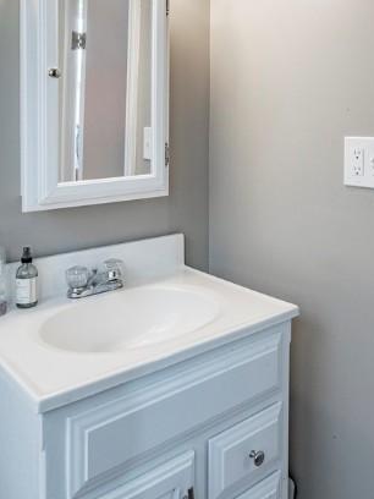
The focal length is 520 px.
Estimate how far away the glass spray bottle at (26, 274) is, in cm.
126.3
